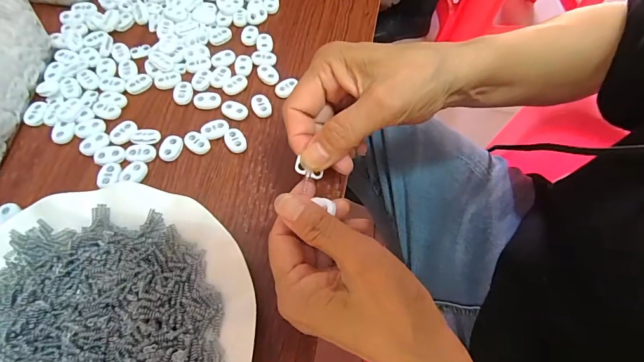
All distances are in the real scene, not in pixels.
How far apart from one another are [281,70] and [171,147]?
0.12m

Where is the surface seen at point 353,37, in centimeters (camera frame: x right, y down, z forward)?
(3.2, -14.5, 37.2)

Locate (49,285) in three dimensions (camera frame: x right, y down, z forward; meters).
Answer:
(-0.169, 0.065, 0.229)

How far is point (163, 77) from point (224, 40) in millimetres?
68

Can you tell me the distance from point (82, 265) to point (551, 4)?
1456 mm

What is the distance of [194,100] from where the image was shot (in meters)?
0.32

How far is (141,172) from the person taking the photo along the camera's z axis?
0.28 meters

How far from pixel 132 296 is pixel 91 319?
0.082 ft

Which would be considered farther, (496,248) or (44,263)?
(496,248)

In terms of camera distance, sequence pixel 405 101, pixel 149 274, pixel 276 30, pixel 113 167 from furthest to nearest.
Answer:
pixel 276 30 → pixel 113 167 → pixel 149 274 → pixel 405 101

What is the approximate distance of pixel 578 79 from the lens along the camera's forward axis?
303mm

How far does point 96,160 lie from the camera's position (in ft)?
0.94

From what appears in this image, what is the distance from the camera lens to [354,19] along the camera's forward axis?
37.6 centimetres

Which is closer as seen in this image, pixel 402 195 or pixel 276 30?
pixel 276 30

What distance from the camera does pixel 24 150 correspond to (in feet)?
0.96

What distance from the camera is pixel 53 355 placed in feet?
0.69

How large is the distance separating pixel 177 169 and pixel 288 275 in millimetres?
143

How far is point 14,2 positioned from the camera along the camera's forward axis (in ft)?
0.97

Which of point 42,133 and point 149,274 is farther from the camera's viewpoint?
point 42,133

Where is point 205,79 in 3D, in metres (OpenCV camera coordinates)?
(-0.102, -0.089, 0.324)

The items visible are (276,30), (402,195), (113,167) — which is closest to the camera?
(113,167)

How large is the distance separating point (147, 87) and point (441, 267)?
0.34m

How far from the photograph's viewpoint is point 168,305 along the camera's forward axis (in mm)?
229
